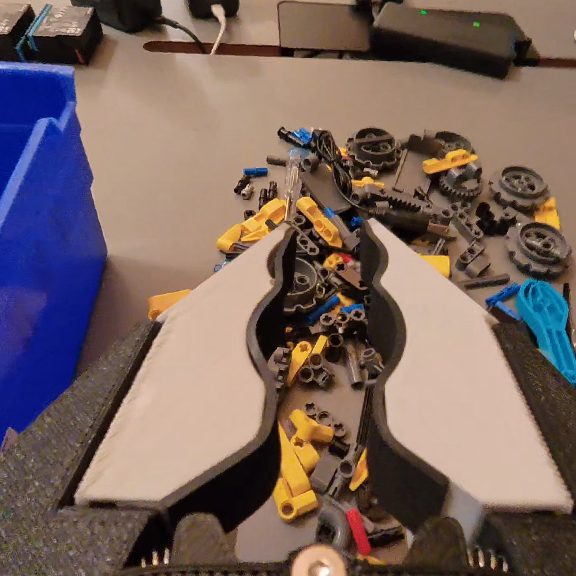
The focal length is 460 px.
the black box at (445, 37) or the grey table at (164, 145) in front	The grey table
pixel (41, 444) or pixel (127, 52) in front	Pixel (41, 444)
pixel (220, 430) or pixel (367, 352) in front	Pixel (220, 430)
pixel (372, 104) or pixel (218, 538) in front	Pixel (218, 538)
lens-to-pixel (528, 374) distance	8.0 centimeters
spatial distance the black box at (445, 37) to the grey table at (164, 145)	26.8 centimeters
